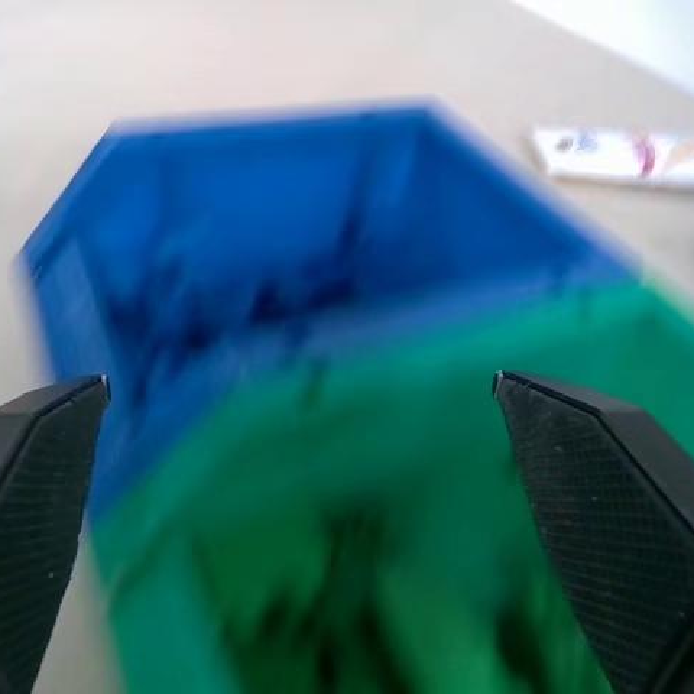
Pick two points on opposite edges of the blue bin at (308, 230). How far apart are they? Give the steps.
Real span: about 17.2 cm
Opposite edges: (49, 347), (489, 150)
Apparent span = sqrt((489 - 49)^2 + (347 - 150)^2) = 482 px
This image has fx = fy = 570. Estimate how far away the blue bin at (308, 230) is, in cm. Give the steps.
Depth = focal length * real span / apparent span = 570 * 17.2 / 482 = 20.3 cm
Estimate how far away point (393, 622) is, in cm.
14.7
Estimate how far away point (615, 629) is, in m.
0.069
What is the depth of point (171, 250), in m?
0.219
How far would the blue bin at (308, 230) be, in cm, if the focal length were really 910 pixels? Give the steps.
Depth = focal length * real span / apparent span = 910 * 17.2 / 482 = 32.5 cm
